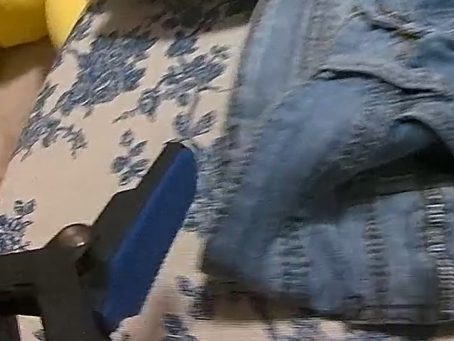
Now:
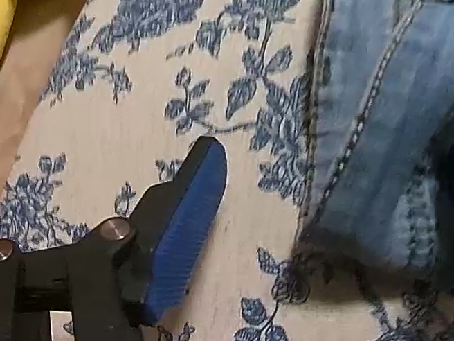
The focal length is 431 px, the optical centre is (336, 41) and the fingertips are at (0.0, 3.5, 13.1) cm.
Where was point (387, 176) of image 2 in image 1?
[258, 225]
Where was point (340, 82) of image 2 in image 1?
[242, 146]
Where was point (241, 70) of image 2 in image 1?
[173, 132]
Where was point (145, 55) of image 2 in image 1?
[97, 118]
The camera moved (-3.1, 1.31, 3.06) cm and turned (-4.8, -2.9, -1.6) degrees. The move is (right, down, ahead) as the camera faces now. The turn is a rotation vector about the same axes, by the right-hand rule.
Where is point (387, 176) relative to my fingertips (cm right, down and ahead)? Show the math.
In image 1: (258, 225)
Lens distortion: too large to triangulate
Estimated depth ≈ 10.0 cm
Right of the camera ≈ 1.2 cm
Down from the camera ≈ 3.3 cm
Offset = (right, down, depth) - fingertips = (1.2, 3.3, 10.0) - (0.0, 3.5, 13.1) = (1.2, -0.2, -3.1) cm
Between the fingers? maybe
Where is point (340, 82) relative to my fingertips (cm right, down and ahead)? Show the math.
In image 1: (242, 146)
Lens distortion: small
With the camera's turn undone = (242, 146) rotated by (4.8, 2.9, 1.6) degrees = (264, 105)
Parallax in x = 264 - 340 = -76 px
Pixels from centre = 264 - 336 = -72 px
Depth = (focal length · move right - pixels from centre · move ahead) / parallax = (431 · (-3.1) - (-72) · 3.06) / (-76) = (-1336.1 - (-220.32)) / (-76) = -1115.78 / (-76) = 14.7 cm
Right of the camera = (x - centre x) · depth / focal length = (340 - 336) · 14.7 / 431 = 0.1 cm
Down from the camera = (y - centre y) · depth / focal length = (82 - 41) · 14.7 / 431 = 1.4 cm
Offset = (right, down, depth) - fingertips = (0.1, 1.4, 14.7) - (0.0, 3.5, 13.1) = (0.1, -2.1, 1.6) cm
Between the fingers? no
